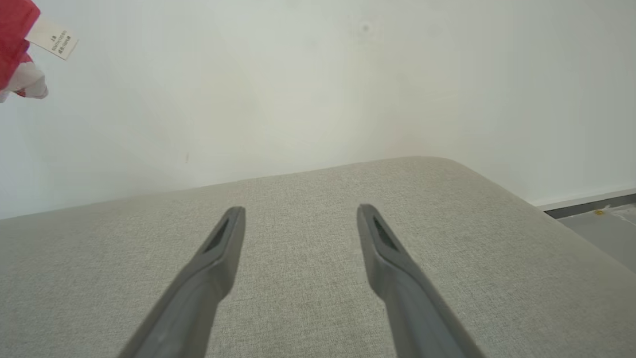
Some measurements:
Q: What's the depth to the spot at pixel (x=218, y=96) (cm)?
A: About 54.9 centimeters from the camera.
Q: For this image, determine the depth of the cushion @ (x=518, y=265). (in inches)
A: 9.4 inches, roughly.
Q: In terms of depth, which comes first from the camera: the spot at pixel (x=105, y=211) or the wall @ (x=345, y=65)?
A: The spot at pixel (x=105, y=211), by the look of it.
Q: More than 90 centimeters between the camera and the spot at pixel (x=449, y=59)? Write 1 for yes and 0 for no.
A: 0
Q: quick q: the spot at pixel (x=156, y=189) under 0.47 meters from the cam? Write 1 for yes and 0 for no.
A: 0
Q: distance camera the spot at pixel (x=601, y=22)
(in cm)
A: Somewhere near 60.6 centimeters.
